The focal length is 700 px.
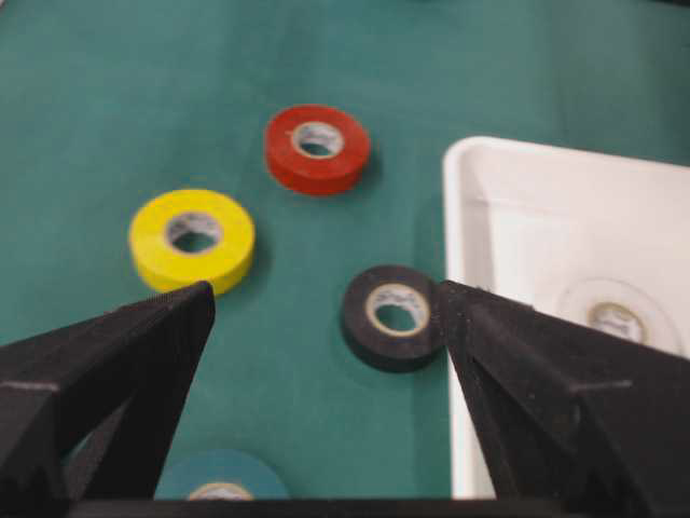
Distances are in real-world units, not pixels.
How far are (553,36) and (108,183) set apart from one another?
416mm

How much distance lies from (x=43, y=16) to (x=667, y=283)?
512 millimetres

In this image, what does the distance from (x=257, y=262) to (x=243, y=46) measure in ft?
0.710

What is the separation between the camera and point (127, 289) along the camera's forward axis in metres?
0.419

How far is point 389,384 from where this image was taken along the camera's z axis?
0.404 m

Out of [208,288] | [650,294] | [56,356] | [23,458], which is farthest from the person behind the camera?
[650,294]

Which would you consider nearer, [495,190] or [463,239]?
[463,239]

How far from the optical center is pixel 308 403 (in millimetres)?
391

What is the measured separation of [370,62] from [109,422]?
501mm

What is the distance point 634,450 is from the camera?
78 mm

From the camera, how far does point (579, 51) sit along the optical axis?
2.051 ft

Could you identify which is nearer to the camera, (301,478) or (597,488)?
(597,488)

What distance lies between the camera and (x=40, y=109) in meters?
0.496

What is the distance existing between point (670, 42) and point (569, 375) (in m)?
0.666

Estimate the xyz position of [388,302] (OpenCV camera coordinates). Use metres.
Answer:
(0.030, 0.022, 0.433)

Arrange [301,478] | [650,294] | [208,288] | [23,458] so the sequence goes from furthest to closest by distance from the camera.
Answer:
1. [650,294]
2. [301,478]
3. [208,288]
4. [23,458]

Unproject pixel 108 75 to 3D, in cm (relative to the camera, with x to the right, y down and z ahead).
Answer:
(-17.4, -14.5, 52.6)

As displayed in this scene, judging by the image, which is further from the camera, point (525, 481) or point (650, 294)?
point (650, 294)

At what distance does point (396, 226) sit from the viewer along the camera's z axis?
476 millimetres

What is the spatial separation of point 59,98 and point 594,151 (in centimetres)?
40.5

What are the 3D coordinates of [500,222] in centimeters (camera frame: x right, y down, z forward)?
(11.2, -3.1, 48.8)

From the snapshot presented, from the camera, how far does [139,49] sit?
0.548 metres

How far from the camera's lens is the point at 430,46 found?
600mm
